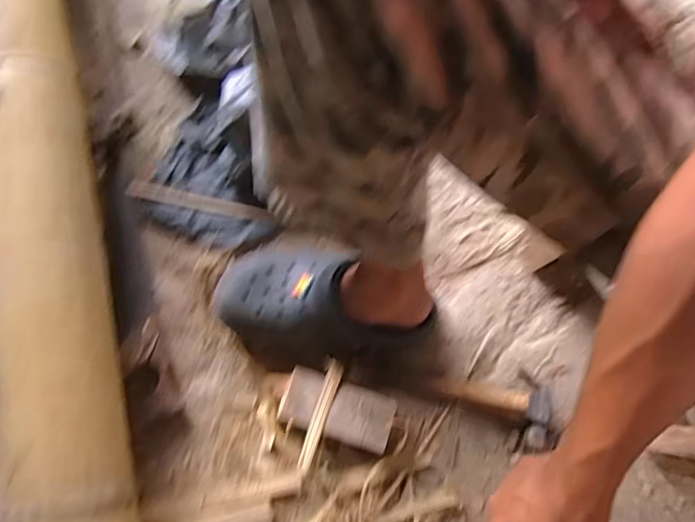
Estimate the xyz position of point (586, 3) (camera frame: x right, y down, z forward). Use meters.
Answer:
(0.128, -0.137, 0.272)

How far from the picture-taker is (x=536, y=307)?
68.1 centimetres

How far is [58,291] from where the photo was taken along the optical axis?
52.3cm

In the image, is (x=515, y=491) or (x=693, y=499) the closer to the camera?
(x=515, y=491)

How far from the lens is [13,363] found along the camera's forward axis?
467 millimetres

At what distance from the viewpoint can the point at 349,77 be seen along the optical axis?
1.081 ft

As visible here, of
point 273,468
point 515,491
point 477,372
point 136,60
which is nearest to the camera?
point 515,491

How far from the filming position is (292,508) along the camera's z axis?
1.862ft

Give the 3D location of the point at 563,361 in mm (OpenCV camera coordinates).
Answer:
(280, 130, 661)

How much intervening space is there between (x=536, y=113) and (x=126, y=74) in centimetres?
65.9

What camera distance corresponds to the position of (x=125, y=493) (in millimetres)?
486

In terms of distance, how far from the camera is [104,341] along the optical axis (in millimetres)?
547

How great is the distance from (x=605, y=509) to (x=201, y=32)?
69.8 cm

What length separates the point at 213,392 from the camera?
606mm

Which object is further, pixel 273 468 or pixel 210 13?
pixel 210 13

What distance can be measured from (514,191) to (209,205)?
1.469 feet

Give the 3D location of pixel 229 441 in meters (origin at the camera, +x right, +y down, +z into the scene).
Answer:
(-0.138, 0.211, 0.592)

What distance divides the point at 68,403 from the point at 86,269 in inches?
5.78

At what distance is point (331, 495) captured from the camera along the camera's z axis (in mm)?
572

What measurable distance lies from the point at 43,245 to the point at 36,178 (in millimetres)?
73

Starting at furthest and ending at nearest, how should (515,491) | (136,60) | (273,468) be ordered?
(136,60), (273,468), (515,491)

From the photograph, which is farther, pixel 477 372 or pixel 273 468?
pixel 477 372

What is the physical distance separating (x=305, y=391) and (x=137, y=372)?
0.192 m
